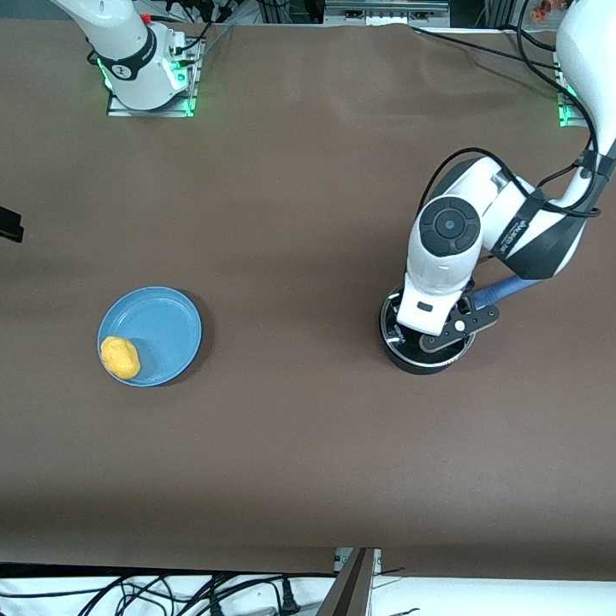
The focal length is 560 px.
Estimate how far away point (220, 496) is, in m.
0.996
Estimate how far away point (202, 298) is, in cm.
111.7
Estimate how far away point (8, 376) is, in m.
1.066
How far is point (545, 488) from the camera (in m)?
1.000
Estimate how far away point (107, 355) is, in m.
1.013
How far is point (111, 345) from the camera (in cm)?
102.0
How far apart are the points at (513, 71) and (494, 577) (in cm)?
106.8
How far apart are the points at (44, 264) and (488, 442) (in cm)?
95.4
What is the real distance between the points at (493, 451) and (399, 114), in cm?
74.8
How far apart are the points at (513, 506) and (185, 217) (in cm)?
86.3
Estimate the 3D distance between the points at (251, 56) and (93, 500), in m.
1.007
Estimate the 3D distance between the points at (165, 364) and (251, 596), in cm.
44.3
